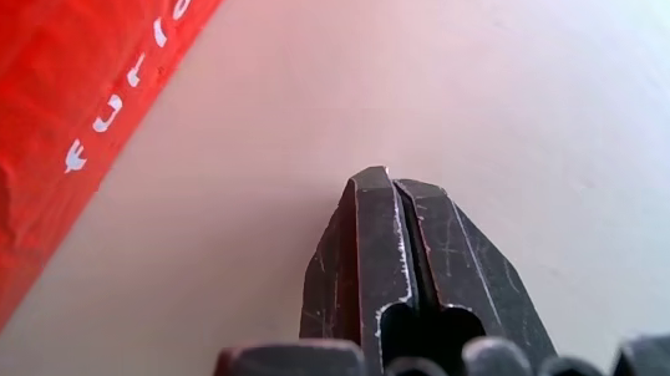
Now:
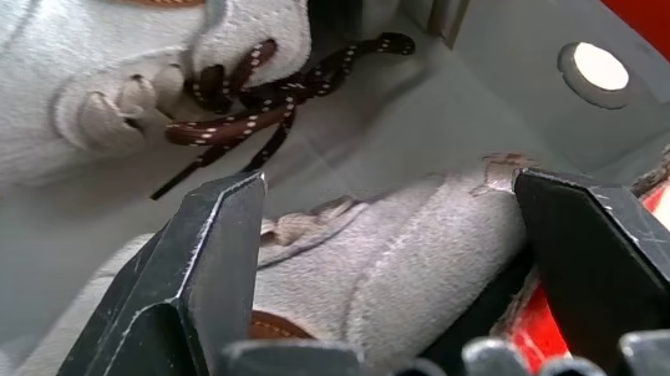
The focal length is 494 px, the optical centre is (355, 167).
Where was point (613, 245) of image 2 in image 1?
on the gripper
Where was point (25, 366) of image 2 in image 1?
out of view
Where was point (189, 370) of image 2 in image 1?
on the gripper
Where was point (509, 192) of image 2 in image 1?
moved
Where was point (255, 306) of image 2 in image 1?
out of view
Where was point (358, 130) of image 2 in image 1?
out of view
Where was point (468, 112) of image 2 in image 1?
out of view
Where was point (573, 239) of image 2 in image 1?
on the gripper
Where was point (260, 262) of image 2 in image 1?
out of view
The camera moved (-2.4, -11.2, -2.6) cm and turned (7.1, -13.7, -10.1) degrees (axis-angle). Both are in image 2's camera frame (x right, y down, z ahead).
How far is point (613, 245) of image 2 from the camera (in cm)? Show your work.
Match in image 1: it moves with the camera, so can't triangulate
Estimated depth: about 6.9 cm
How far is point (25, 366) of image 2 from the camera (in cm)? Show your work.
Match in image 1: out of view, so can't triangulate
Estimated depth: about 9.7 cm
